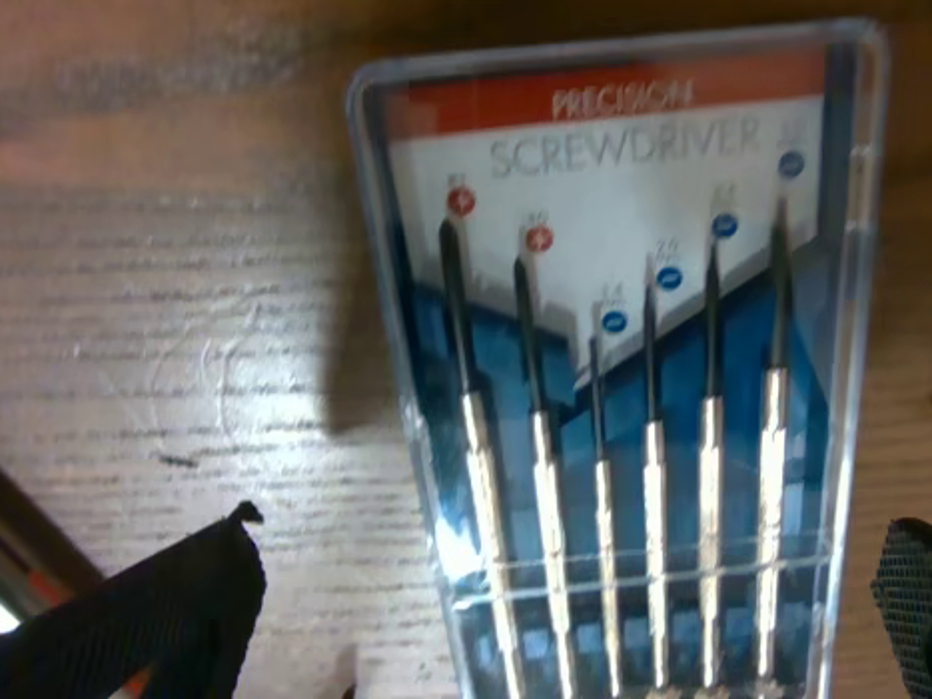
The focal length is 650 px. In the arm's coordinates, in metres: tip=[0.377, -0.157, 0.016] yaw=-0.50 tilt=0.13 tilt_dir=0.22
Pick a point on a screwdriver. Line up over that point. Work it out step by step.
Screwdriver: at (481, 468)
Going straight down, the gripper lands at: (549, 484)
Gap right in the image ≈ -0.012 m
Gap up in the image ≈ 0.003 m
Image right, in the arm's axes = (cos(yaw), sin(yaw)) = (cos(-0.50), sin(-0.50)) = (0.878, -0.479)
Image up, in the arm's axes = (-sin(yaw), cos(yaw)) = (0.479, 0.878)
Move = gap right * image right + gap up * image up = -0.012 * (0.878, -0.479) + 0.003 * (0.479, 0.878) = (-0.009, 0.008) m
New position = tip + move = (0.377, -0.157) + (-0.009, 0.008) = (0.368, -0.149) m
Length of the move = sqrt((-0.009)^2 + 0.008^2) = 0.012 m
Lined up before the move (within 0.02 m)? 0.012 < 0.02, so yes
